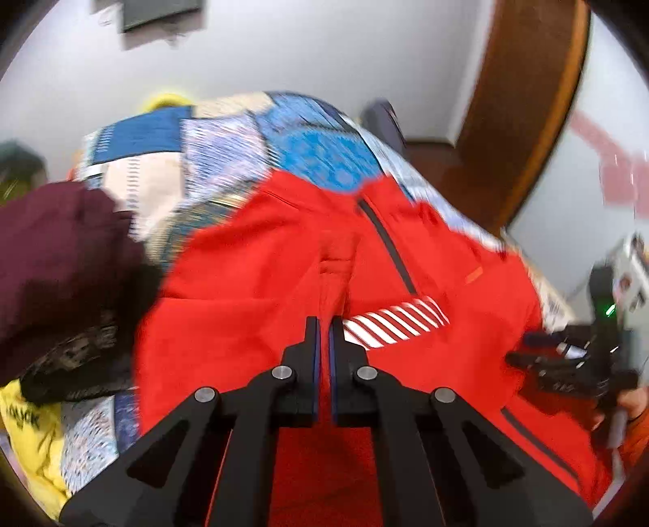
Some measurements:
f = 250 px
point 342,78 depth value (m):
1.114
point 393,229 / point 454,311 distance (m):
0.121
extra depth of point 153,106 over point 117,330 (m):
0.615
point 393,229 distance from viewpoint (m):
0.293
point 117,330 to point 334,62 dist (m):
1.440
